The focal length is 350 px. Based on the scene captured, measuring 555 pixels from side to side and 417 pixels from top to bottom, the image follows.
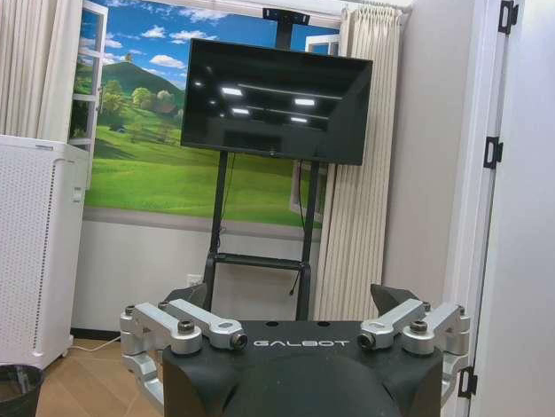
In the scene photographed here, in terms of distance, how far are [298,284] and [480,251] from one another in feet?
3.423

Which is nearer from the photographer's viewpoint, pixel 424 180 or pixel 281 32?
pixel 424 180

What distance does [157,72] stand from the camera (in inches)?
79.73

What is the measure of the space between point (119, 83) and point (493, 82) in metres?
1.911

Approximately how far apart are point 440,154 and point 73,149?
1684 millimetres

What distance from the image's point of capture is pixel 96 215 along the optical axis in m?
2.005

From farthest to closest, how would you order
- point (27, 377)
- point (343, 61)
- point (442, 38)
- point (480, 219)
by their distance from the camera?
point (343, 61) > point (442, 38) > point (480, 219) > point (27, 377)

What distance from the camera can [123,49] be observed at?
200.4 centimetres

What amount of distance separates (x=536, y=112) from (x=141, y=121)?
6.426 ft

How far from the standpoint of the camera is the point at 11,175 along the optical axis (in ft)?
4.743

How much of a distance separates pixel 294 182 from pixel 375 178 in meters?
0.472

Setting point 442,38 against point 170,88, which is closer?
point 442,38

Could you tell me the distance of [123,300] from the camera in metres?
1.998

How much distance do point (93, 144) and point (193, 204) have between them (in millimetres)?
676

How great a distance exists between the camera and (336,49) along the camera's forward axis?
6.925 ft

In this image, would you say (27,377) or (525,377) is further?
(525,377)

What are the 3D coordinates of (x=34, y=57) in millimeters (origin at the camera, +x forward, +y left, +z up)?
(1810, 1292, 804)

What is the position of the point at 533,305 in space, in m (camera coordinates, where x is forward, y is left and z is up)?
(1.441, -1.062, -0.404)

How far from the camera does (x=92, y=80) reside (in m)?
1.990

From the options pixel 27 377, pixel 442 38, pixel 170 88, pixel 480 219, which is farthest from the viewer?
pixel 170 88

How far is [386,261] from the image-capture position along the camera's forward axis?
2.024 meters

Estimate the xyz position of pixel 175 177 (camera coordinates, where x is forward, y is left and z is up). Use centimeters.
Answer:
(204.5, 60.2, 18.6)

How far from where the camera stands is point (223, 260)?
1784 millimetres
